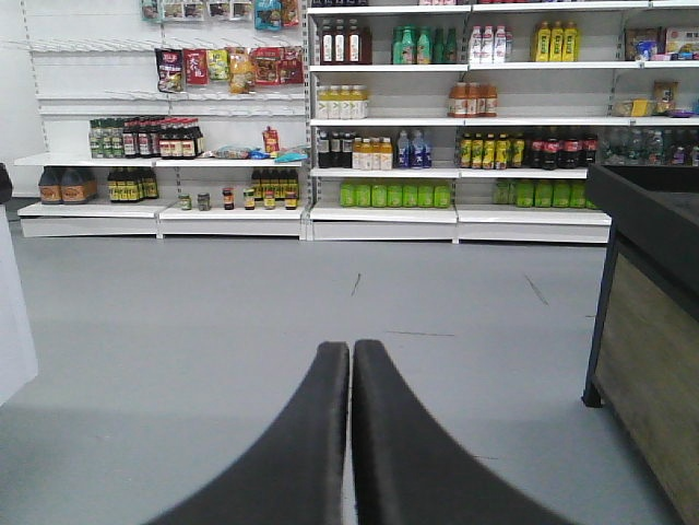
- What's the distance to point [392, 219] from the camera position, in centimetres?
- 314.6 centimetres
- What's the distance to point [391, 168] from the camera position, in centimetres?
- 319.6 centimetres
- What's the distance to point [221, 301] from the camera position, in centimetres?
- 230.4 centimetres
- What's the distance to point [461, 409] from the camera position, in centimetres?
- 158.9 centimetres
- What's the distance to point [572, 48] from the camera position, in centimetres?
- 293.3 centimetres
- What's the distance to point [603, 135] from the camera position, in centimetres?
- 321.5 centimetres
